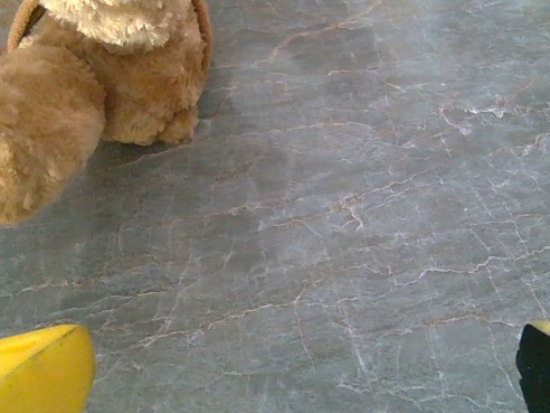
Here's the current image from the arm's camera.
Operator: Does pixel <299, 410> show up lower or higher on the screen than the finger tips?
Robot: lower
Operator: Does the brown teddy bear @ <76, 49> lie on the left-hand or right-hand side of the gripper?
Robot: left
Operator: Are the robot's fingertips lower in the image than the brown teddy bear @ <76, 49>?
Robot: yes
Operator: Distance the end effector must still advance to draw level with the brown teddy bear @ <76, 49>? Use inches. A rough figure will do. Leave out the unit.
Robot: 6
